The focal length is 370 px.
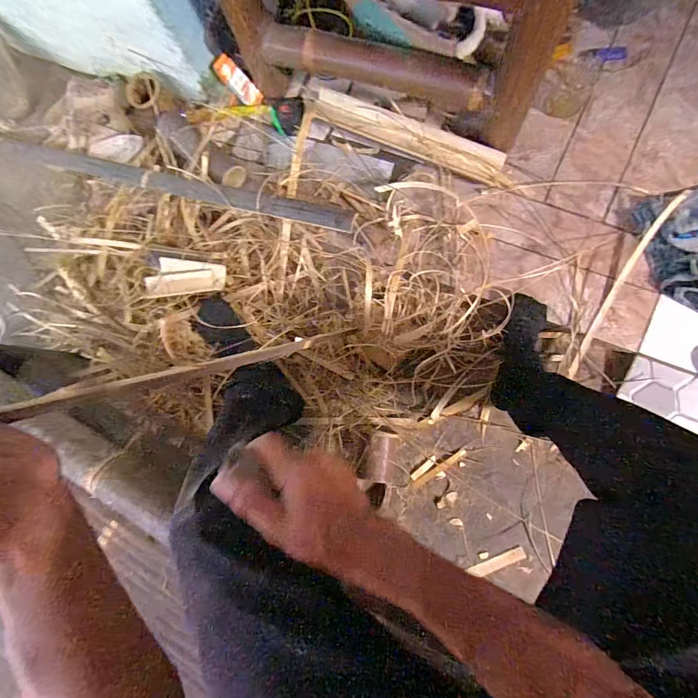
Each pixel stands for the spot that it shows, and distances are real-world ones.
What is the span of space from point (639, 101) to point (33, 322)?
1483 mm

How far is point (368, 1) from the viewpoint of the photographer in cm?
71.0

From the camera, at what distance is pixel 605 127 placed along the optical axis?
78.1 centimetres

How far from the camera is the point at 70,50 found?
938 mm

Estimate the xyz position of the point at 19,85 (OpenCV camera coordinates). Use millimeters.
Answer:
(-871, -696, 987)

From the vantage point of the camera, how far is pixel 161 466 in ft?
1.869

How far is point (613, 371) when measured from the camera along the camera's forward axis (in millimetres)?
750

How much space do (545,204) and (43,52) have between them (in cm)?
137.7

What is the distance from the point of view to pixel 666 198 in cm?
72.9

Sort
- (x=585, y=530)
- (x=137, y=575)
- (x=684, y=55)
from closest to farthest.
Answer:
(x=585, y=530) < (x=137, y=575) < (x=684, y=55)

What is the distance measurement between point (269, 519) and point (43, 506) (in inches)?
5.78

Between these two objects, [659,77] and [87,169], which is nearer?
[659,77]

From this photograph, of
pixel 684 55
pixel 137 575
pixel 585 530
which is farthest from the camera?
pixel 684 55

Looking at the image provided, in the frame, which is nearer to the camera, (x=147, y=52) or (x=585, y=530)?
(x=585, y=530)

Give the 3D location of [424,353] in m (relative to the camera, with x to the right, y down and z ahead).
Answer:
(0.159, 0.009, 0.781)

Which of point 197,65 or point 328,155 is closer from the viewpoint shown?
point 197,65

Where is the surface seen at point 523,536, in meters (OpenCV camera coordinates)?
(0.357, 0.383, 0.763)

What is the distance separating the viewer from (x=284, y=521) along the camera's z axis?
0.972 ft

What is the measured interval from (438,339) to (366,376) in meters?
0.173

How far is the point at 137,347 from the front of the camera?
0.787 metres

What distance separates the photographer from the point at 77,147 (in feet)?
3.082

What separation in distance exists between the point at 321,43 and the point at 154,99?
414 mm

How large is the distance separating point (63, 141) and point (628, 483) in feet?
4.523
